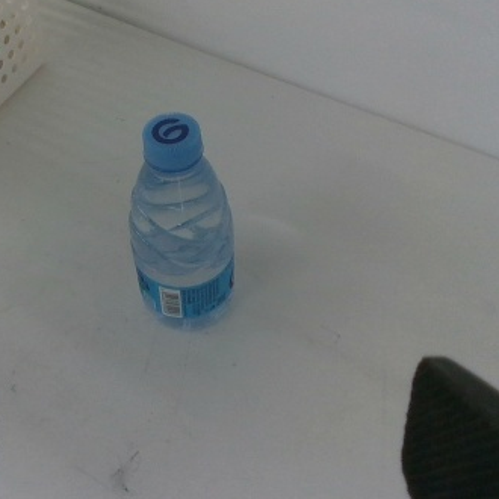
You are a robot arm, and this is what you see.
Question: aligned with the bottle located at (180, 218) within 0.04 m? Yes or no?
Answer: no

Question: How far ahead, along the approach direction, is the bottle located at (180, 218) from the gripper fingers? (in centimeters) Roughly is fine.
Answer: ~26 cm

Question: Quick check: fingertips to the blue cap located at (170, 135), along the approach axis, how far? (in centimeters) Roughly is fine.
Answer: ~25 cm

